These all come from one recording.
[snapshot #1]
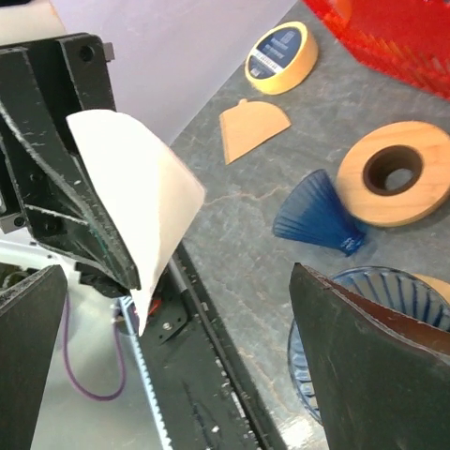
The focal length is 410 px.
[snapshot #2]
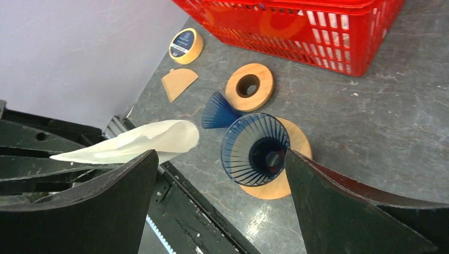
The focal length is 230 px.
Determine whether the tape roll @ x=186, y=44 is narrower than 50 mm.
Nope.

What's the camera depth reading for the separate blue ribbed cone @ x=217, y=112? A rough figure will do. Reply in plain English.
The depth is 511 mm.

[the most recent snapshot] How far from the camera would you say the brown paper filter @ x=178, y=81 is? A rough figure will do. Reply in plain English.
The brown paper filter @ x=178, y=81 sits about 706 mm away.

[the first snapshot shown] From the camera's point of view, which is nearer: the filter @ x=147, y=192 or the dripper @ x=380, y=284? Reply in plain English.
The filter sits closer.

